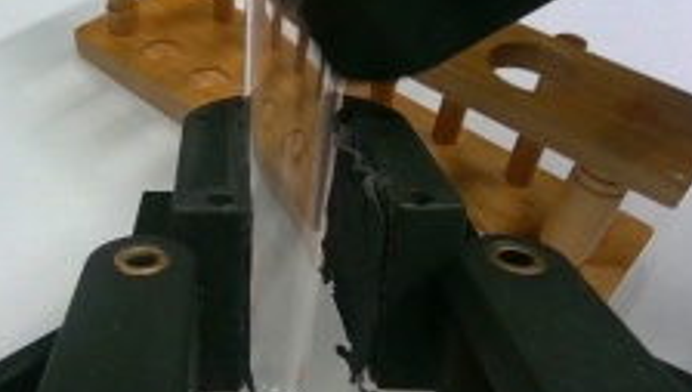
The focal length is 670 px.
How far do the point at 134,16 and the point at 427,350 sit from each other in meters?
0.251

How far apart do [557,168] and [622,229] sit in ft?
0.144

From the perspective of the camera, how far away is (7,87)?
0.280 meters

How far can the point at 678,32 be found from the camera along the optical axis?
36.8 cm

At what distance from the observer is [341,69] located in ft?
0.247

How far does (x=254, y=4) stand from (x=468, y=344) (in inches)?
1.69

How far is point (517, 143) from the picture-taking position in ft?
0.806

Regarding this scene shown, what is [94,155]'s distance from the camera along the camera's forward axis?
259 mm

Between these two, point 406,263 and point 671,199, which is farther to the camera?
point 671,199

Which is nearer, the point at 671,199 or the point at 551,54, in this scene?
the point at 671,199

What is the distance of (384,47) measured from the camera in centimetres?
8.0

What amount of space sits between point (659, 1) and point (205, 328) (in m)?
0.378

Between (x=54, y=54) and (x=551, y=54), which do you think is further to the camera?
(x=54, y=54)

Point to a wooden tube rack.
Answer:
[532, 87]

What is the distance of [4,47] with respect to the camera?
0.982 feet

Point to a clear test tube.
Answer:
(282,226)

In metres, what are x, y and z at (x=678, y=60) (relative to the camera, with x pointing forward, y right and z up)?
(0.350, 0.157, 0.067)

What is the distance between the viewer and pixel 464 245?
79 mm

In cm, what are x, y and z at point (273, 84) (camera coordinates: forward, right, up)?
(7.7, -0.8, 1.3)
